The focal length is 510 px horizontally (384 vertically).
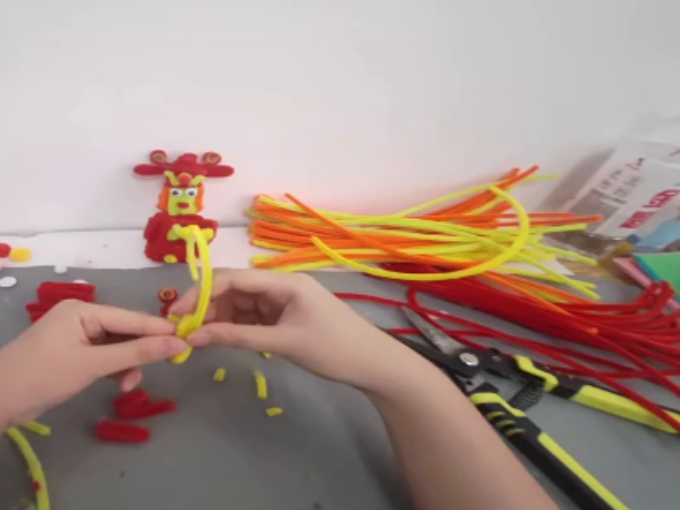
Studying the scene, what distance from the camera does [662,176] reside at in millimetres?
537

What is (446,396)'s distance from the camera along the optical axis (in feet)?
0.99

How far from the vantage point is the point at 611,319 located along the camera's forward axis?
0.52 m

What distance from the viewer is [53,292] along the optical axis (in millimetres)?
359

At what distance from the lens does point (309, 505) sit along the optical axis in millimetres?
319

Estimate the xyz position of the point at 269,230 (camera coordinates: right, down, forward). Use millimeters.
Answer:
(-67, -30, 490)

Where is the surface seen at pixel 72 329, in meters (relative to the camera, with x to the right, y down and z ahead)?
(-0.144, 0.058, 0.257)

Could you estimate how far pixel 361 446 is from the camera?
35.8 cm

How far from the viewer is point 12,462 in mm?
270

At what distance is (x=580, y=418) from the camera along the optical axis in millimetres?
430

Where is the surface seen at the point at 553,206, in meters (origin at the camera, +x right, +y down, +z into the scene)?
(0.207, -0.072, 0.636)

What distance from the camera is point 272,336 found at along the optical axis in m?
0.30
